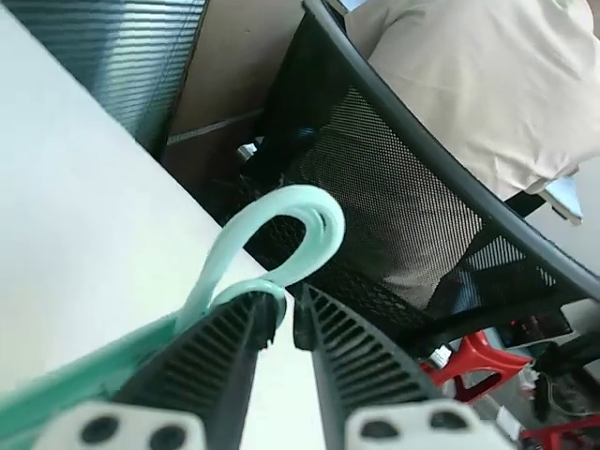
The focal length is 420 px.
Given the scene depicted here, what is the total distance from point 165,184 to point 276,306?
33.2 centimetres

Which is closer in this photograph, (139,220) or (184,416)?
(184,416)

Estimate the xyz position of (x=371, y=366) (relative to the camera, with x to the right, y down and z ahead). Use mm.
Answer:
(14, 32, 96)

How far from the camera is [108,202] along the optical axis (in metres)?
0.38

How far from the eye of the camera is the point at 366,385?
0.09m

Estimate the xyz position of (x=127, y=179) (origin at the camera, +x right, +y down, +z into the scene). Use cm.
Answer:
(-17.2, -4.4, 40.4)

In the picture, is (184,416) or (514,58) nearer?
(184,416)

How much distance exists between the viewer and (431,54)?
583 mm

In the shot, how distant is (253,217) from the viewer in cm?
12.7

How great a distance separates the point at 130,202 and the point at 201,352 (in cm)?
33.0

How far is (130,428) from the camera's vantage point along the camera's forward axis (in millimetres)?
74

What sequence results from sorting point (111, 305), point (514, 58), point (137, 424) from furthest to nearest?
point (514, 58) > point (111, 305) > point (137, 424)

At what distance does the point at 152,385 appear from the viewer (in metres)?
0.09

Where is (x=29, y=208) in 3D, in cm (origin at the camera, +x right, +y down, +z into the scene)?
(-22.1, -1.3, 33.5)

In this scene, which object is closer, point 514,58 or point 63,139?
point 63,139

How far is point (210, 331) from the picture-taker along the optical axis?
105mm

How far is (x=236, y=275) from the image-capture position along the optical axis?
41.6cm

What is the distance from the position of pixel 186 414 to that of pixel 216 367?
0.01m

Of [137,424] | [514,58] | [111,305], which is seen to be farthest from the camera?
[514,58]

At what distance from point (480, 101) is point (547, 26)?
4.67 inches

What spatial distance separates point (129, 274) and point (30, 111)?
0.18 meters

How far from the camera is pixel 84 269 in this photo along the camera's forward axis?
33.3 centimetres

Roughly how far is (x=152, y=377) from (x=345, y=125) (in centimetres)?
47.2
